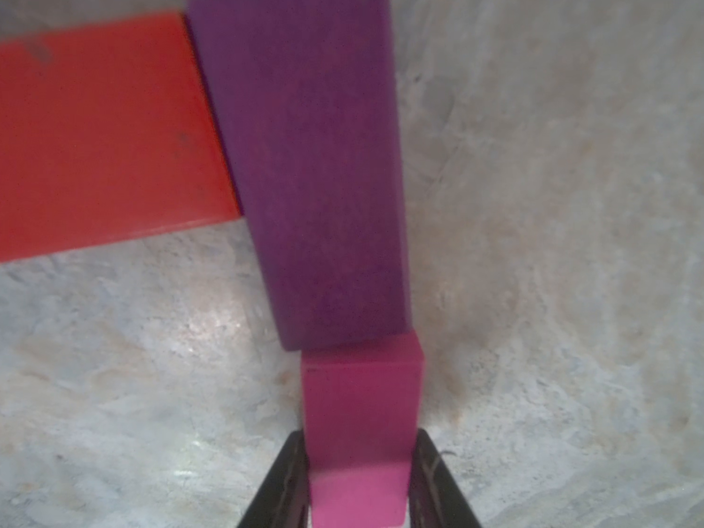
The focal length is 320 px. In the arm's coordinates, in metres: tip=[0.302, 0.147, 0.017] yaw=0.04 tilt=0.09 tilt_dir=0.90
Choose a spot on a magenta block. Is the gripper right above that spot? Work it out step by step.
Magenta block: pixel (361, 393)
Going straight down, the gripper lands at: (359, 440)
Gap right in the picture ≈ -0.001 m
Gap up in the picture ≈ 0.029 m
Picture right, in the arm's axes = (cos(yaw), sin(yaw)) = (cos(0.04), sin(0.04)) = (0.999, 0.040)
Picture up, in the arm's axes = (-sin(yaw), cos(yaw)) = (-0.040, 0.999)
Move = gap right × picture right + gap up × picture up = -0.001 × (0.999, 0.040) + 0.029 × (-0.040, 0.999) = (-0.002, 0.029) m
New position = tip + move = (0.302, 0.147) + (-0.002, 0.029) = (0.300, 0.176) m
Distance to move = √((-0.002)² + 0.029²) = 0.029 m
Lined up (within 0.02 m)? 0.029 ≥ 0.02, so no
